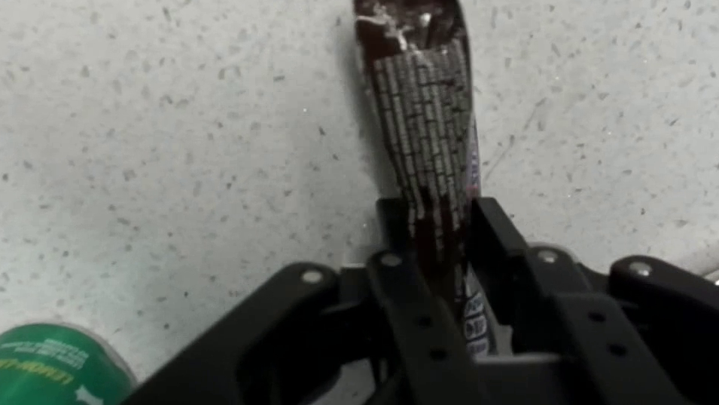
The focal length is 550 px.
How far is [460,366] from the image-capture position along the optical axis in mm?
86

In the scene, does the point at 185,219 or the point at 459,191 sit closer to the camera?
the point at 459,191

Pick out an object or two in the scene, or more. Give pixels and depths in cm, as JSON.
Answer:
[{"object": "brown candy bar", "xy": [426, 108], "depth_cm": 13.9}]

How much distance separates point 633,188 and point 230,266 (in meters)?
0.14

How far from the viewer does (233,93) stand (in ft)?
0.56

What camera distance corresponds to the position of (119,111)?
0.17 metres

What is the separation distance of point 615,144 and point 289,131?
0.353 feet

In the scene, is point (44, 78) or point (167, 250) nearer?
point (44, 78)

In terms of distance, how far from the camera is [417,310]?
103 millimetres

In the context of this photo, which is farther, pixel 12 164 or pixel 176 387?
pixel 12 164

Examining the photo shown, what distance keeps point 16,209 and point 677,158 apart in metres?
0.22

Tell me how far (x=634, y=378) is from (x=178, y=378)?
0.07 metres

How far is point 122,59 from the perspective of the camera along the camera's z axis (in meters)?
0.17

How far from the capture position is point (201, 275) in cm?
19.3

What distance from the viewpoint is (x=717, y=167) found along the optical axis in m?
0.19

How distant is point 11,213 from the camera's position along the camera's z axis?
0.18 metres

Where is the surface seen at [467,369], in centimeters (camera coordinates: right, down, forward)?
(1.6, 2.5, 8.6)

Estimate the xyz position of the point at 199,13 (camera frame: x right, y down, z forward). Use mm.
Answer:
(-49, -57, 163)
